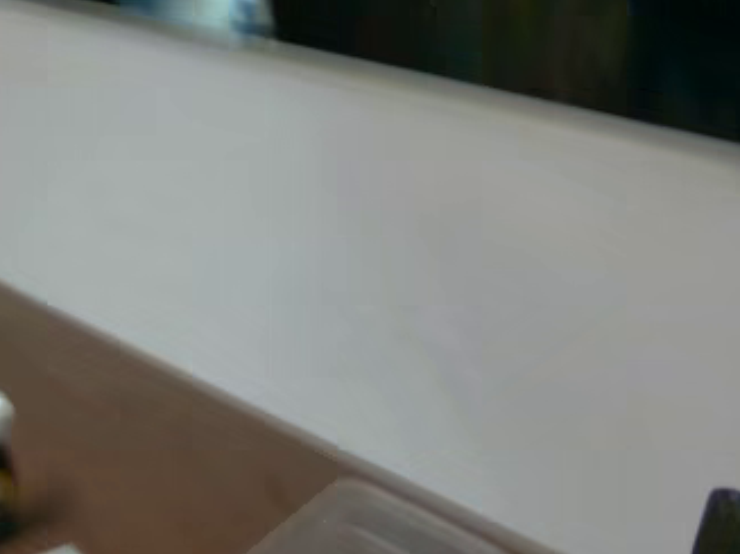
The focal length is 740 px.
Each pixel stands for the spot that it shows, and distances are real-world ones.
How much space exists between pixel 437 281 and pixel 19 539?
15.59 inches

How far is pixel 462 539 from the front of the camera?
474 mm

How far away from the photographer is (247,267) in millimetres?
763

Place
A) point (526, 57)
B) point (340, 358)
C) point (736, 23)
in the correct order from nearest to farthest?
point (736, 23)
point (526, 57)
point (340, 358)

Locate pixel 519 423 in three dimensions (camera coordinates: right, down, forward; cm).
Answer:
(13.1, 13.0, 65.6)

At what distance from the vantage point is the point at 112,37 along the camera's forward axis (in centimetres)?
80.7

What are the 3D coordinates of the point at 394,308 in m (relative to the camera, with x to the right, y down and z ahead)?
(0.022, 0.030, 0.693)

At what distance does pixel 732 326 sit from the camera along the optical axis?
0.570 m

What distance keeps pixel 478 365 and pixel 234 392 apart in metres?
0.281

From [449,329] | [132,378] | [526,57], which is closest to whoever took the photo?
[526,57]

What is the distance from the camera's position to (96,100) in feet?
2.724

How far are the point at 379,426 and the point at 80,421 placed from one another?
28.4cm

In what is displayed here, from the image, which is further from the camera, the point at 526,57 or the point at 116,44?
the point at 116,44

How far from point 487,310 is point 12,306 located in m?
0.591

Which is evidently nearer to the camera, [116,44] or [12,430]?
[12,430]

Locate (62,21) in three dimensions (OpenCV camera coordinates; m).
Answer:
(-0.361, -0.299, 0.837)

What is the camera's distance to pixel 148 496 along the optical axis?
0.594m

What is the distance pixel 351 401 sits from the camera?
2.387ft

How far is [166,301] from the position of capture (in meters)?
0.821

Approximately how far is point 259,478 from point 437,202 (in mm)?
296

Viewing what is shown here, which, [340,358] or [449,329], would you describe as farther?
[340,358]

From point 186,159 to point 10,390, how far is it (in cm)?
29.5

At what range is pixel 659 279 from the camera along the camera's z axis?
1.930 ft
